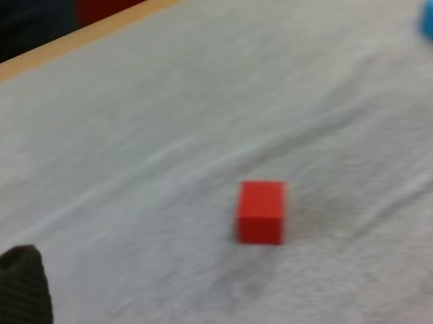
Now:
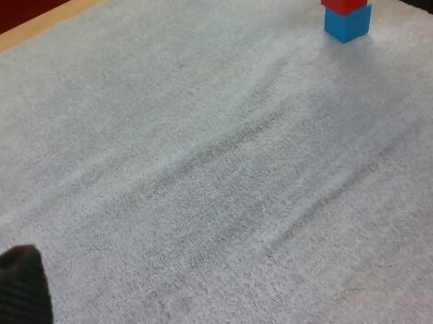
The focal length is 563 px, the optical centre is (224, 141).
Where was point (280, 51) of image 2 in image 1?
[368, 48]
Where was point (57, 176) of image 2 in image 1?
[138, 157]
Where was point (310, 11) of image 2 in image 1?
[404, 10]
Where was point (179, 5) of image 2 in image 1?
[269, 0]
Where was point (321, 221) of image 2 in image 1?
[399, 222]
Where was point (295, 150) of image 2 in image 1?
[376, 148]
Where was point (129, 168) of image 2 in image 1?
[207, 154]
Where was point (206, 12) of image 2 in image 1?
[295, 8]
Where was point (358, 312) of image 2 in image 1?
[432, 318]
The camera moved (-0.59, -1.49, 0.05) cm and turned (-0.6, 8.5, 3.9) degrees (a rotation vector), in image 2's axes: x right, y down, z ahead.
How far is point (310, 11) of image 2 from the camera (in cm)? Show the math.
In image 1: (404, 10)
Lens distortion: small
Corrected for the turn = (404, 10) rotated by (0.6, -8.5, -3.9) degrees = (307, 0)
Shift in y = 0 - 11 = -11 px
Pixels from centre = 0 - 141 = -141 px
Depth = (focal length * move down - pixels from centre * move ahead) / shift = (563 * (-1.49) - (-141) * 0.05) / (-11) = (-838.87 - (-7.05)) / (-11) = -831.82 / (-11) = 75.6 cm
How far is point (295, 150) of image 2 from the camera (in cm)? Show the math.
In image 1: (376, 148)
Lens distortion: small
Corrected for the turn = (376, 148) rotated by (0.6, -8.5, -3.9) degrees = (289, 135)
Shift in y = 135 - 150 = -15 px
Pixels from centre = 135 - 141 = -6 px
Depth = (focal length * move down - pixels from centre * move ahead) / shift = (563 * (-1.49) - (-6) * 0.05) / (-15) = (-838.87 - (-0.3)) / (-15) = -838.57 / (-15) = 55.9 cm
